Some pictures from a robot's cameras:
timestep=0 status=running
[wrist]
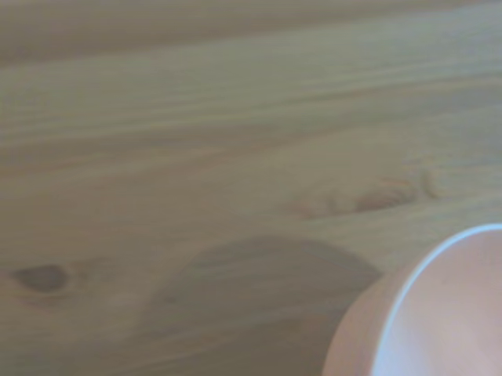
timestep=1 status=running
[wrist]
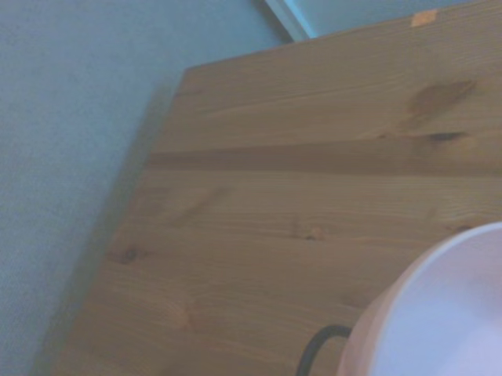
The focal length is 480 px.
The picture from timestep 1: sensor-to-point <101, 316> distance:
483 mm.
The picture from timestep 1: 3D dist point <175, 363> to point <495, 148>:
291 mm.
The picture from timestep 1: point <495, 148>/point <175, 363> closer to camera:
Point <495, 148>.
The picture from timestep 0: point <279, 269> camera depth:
259 mm.
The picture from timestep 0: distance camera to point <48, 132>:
267 mm.
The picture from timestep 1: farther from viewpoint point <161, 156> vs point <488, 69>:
Point <161, 156>.
